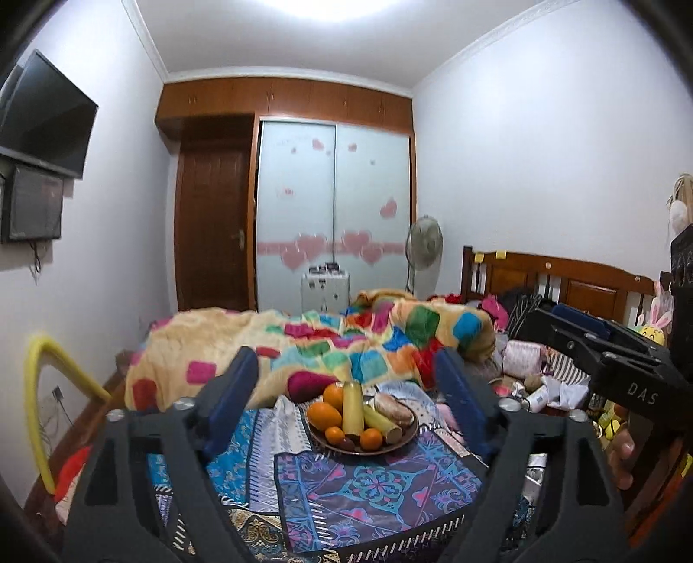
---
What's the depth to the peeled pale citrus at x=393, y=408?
Seen from the camera, the peeled pale citrus at x=393, y=408 lies at a depth of 1.4 ft.
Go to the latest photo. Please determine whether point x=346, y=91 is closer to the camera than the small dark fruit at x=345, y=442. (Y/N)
N
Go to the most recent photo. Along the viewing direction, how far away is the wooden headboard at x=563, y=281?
The photo places the wooden headboard at x=563, y=281 at a depth of 3.4 ft.
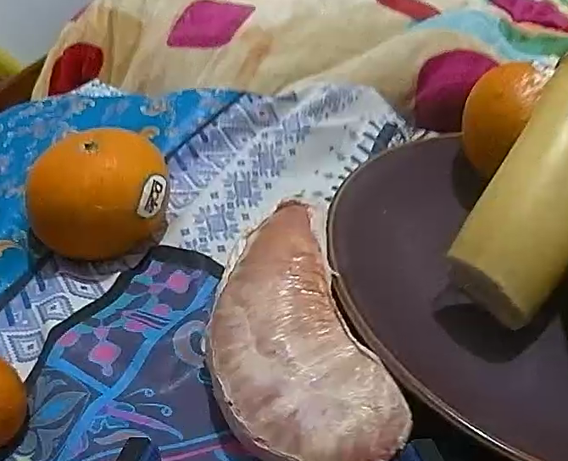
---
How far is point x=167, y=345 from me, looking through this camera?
The distance from the camera to point x=167, y=345 is 0.6 ft.
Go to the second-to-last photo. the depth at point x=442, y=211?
The photo places point x=442, y=211 at a depth of 6.9 ft.
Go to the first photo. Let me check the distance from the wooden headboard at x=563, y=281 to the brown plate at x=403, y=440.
The real-world distance between the wooden headboard at x=563, y=281 and the brown plate at x=403, y=440 is approximately 4.1 ft.
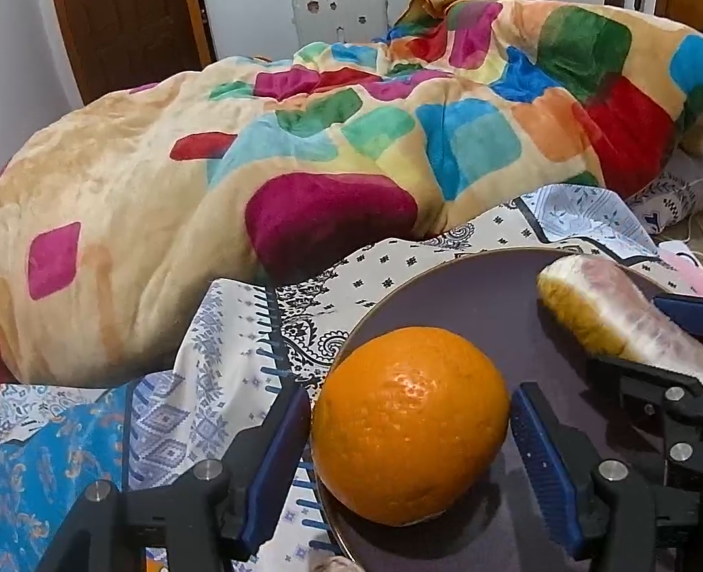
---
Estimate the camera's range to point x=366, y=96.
Along the camera's viewing axis, point x=366, y=96 is 1.7 ft out.
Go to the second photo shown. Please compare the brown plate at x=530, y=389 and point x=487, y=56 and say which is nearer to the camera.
Weighing the brown plate at x=530, y=389 against point x=487, y=56 for camera distance, the nearer is the brown plate at x=530, y=389.
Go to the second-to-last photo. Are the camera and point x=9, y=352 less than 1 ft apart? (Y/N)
Y
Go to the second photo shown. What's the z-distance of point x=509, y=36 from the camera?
The camera is separated from point x=509, y=36 by 1.8 ft.
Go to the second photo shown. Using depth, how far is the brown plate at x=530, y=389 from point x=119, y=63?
Point x=119, y=63 lies at a distance from the brown plate at x=530, y=389 of about 2.1 ft.
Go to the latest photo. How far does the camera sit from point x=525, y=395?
The depth at point x=525, y=395 is 0.3 ft.
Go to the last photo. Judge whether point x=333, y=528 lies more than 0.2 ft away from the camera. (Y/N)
Y
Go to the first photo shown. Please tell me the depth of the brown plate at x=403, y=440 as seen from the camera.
The z-distance from the camera to the brown plate at x=403, y=440 is 1.2 ft.
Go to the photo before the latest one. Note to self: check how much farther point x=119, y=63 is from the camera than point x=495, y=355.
Subtracting the depth of point x=495, y=355 from that of point x=119, y=63 gives 1.6 ft.
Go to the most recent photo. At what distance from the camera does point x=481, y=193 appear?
Point x=481, y=193 appears at a camera distance of 1.3 ft.
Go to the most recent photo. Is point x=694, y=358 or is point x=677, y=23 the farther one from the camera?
Out of point x=694, y=358 and point x=677, y=23, the one further from the camera is point x=677, y=23.
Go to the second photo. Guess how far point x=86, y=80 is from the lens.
The estimated depth of point x=86, y=80 from the camera is 2.1 ft.
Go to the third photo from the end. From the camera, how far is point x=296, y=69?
The estimated depth of point x=296, y=69 from the camera is 6.3 ft.
